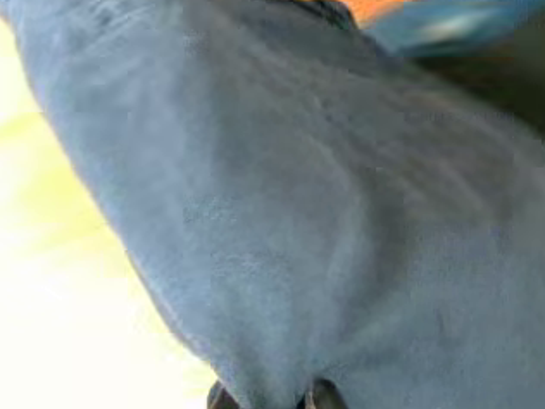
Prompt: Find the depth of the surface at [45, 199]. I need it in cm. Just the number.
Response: 39.0

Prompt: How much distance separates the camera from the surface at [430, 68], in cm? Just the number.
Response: 32.7

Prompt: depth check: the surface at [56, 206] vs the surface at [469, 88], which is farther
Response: surface at [56, 206]

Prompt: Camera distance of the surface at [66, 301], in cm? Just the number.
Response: 35.6

